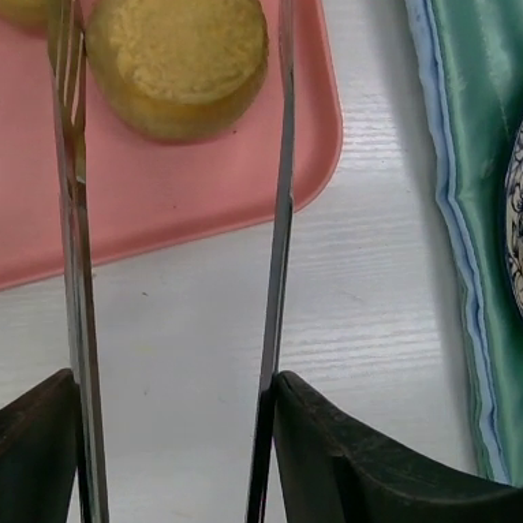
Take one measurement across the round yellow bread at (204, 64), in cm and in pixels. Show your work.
Actual size ≈ 6.1 cm
Edges: (92, 64), (266, 64)
Apparent size = 266 - 92 = 174 px
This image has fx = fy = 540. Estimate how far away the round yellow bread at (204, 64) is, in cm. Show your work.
Depth = focal length * actual size / apparent size = 540 * 6.1 / 174 = 18.9 cm
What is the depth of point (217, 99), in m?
0.186
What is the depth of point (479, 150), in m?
0.218
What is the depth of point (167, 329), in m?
0.239
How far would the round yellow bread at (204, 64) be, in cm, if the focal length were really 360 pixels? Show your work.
Depth = focal length * actual size / apparent size = 360 * 6.1 / 174 = 12.6 cm
